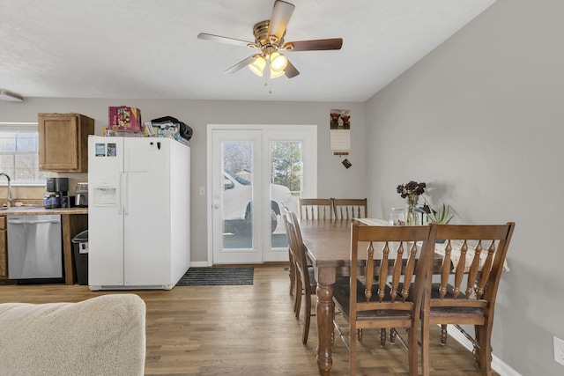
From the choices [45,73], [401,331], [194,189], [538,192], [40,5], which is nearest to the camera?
[538,192]

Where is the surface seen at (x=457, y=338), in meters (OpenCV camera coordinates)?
(1.38, 1.18, 2.15)

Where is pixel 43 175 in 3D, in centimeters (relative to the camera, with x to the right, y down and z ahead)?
(-336, -17, 387)

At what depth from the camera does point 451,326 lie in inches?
87.9

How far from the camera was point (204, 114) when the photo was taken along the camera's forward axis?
389cm

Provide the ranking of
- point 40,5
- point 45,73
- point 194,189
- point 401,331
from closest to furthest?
point 40,5 < point 401,331 < point 45,73 < point 194,189

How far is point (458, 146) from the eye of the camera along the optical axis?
2.16 meters

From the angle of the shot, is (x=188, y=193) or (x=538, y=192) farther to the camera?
(x=188, y=193)

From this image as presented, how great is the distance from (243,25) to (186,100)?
209 centimetres

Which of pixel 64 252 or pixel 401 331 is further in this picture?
pixel 64 252

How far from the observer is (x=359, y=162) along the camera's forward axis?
4074 millimetres

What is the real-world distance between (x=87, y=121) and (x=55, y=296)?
2.19 meters

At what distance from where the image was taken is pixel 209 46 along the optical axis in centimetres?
237

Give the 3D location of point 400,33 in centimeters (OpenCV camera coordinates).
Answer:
(95, -123, 220)

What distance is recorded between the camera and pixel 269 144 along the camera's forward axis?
3979mm

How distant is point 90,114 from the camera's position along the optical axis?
379 cm

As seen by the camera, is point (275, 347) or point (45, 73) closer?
point (275, 347)

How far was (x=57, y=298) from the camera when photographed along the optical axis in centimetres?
290

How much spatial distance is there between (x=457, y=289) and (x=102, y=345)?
1627 mm

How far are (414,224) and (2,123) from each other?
5262 mm

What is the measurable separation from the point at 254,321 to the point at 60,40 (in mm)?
2868

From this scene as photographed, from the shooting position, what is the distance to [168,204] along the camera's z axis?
3.10 m

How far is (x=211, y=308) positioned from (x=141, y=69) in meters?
2.52
